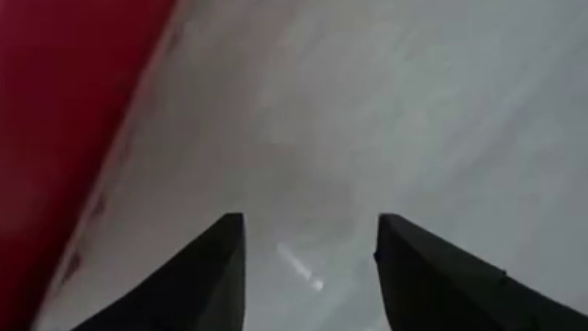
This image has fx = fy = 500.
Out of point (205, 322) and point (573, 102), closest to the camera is point (205, 322).
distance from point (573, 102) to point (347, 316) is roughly 16 centimeters
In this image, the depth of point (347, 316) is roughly 25 centimeters.
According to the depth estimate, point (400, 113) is 25 centimeters from the camera.
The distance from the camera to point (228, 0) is 24 centimeters.
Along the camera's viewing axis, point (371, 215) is 24 centimeters out.
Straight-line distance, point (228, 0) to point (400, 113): 10 centimeters.
